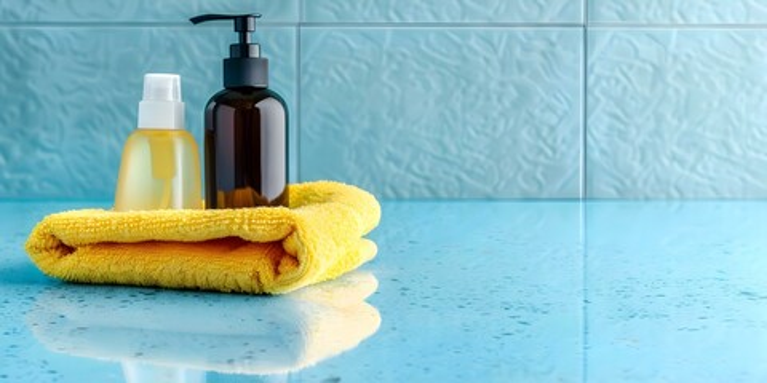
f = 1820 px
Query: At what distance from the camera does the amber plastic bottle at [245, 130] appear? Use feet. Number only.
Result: 5.1
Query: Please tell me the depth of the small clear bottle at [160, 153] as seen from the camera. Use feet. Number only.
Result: 5.2
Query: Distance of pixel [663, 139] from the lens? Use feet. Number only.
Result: 7.7
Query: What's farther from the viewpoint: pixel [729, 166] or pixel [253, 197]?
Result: pixel [729, 166]
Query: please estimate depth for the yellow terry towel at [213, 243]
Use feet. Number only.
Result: 4.8
